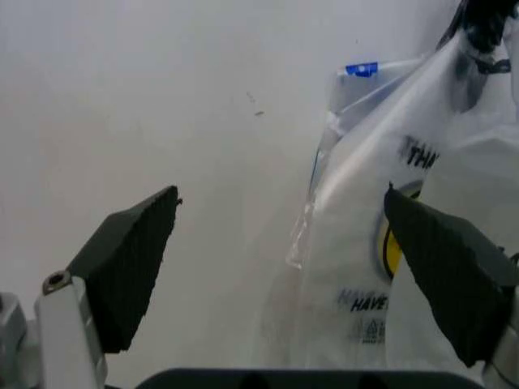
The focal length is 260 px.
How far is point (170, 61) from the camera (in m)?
0.344
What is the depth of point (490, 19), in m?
0.322
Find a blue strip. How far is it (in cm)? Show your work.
Position in the image: (362, 69)
Edges: (345, 70), (377, 70)
Apparent span = 377 - 345 = 32 px
Physical span ≈ 4.2 cm
Depth = focal length × physical span / apparent span = 260 × 4.2 / 32 = 34.1 cm
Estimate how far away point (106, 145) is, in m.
0.361
